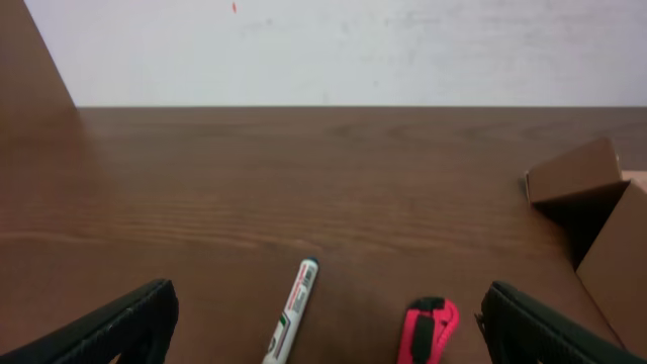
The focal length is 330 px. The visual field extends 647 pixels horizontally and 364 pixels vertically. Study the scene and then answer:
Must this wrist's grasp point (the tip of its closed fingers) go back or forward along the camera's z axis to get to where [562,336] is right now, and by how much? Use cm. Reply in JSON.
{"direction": "back", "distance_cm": 3.0}

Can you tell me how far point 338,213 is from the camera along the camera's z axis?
36.1cm

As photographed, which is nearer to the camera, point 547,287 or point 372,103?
point 547,287

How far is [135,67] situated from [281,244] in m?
0.482

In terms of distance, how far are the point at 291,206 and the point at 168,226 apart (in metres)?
0.134

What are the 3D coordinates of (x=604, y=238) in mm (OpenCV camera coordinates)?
(213, 43, 248)

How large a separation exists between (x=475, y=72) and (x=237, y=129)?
1.324 feet

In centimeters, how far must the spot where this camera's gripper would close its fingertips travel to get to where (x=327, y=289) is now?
19.4

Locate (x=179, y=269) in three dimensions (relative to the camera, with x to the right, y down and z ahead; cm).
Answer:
(-13.6, 8.1, 30.4)

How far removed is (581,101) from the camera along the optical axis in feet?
1.808

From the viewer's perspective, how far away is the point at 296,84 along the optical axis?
1.899ft

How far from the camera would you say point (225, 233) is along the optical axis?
34.2cm

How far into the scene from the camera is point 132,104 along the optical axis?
2.085ft

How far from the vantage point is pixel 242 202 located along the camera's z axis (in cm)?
38.2

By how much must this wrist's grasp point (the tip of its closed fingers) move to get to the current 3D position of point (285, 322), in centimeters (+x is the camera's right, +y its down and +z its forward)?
(-2.9, 6.9, 14.5)

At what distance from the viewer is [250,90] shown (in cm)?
59.4

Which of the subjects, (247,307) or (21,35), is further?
(21,35)

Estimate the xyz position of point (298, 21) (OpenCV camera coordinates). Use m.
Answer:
(-0.043, -0.255, 0.519)

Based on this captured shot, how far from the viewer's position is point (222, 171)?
0.439m

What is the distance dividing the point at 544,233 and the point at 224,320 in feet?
1.021

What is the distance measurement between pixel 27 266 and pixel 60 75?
0.467m

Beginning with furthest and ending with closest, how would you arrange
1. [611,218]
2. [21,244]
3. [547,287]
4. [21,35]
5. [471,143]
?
1. [21,35]
2. [471,143]
3. [21,244]
4. [547,287]
5. [611,218]

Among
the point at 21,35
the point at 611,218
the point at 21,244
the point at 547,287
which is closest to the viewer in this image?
the point at 611,218

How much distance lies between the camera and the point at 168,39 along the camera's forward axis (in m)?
0.557

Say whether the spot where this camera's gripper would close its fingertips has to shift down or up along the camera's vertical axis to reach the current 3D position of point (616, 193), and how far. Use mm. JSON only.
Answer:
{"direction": "up", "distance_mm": 25}

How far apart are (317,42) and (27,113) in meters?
0.517
